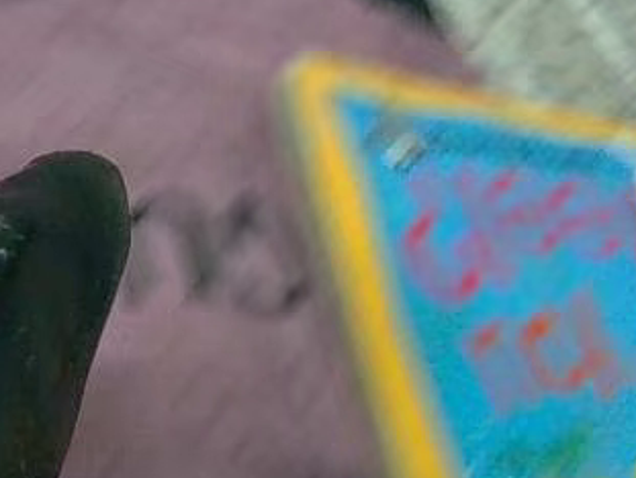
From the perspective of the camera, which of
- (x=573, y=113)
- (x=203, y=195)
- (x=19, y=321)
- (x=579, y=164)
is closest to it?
(x=19, y=321)

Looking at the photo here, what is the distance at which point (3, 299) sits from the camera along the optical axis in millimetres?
69

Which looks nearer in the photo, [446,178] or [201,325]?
[201,325]

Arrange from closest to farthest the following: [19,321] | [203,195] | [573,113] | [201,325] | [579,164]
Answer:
1. [19,321]
2. [201,325]
3. [203,195]
4. [579,164]
5. [573,113]

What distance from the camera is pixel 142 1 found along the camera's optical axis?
0.822 ft

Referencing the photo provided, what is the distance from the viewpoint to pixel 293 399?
6.26 inches

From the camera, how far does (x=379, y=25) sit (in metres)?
0.286

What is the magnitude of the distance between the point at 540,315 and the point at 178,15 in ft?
0.454

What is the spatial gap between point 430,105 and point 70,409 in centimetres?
17.5

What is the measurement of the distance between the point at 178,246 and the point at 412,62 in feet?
0.473

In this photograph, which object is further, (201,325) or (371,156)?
(371,156)

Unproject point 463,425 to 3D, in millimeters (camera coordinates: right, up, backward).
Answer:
(30, -38, -176)

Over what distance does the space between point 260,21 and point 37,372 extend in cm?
20.4

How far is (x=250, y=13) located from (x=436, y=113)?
0.232ft

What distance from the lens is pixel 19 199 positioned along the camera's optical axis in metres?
0.081

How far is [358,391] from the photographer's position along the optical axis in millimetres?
172

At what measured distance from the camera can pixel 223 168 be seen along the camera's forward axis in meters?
0.188

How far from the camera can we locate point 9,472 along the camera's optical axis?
0.235ft

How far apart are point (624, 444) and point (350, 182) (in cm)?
8.8

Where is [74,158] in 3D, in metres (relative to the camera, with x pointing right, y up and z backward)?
(-0.029, 0.010, -0.100)

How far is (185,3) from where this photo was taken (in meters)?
0.256

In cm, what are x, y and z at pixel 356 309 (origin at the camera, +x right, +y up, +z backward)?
(0.8, -1.5, -18.1)
